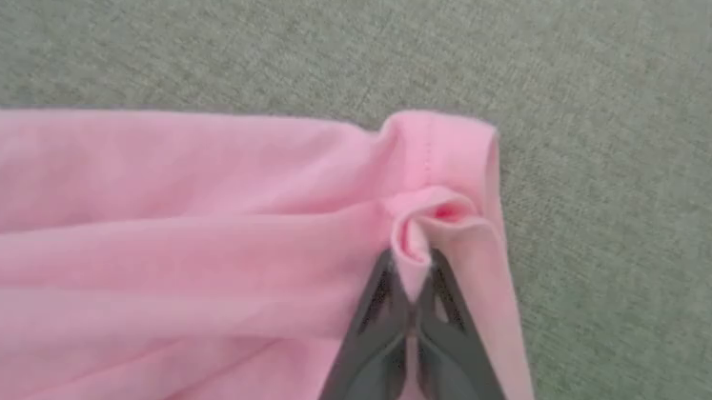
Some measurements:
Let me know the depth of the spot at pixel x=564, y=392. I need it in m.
Roughly 0.10 meters.
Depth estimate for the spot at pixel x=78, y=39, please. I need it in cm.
It's roughly 12 centimeters from the lens.
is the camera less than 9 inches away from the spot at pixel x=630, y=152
yes
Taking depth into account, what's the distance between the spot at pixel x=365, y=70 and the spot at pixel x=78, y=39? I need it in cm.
Straight line: 7 centimeters.
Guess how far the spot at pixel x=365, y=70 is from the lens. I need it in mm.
123 millimeters.
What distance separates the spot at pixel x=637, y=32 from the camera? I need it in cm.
It's 13 centimeters away.
